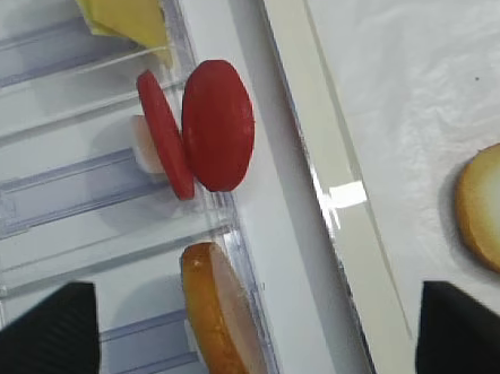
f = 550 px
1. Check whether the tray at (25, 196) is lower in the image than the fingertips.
no
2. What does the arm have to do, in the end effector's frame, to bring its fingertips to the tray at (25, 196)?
left by 16.3 cm, then down by 7.7 cm, then forward by 26.8 cm
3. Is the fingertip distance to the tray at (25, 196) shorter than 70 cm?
yes
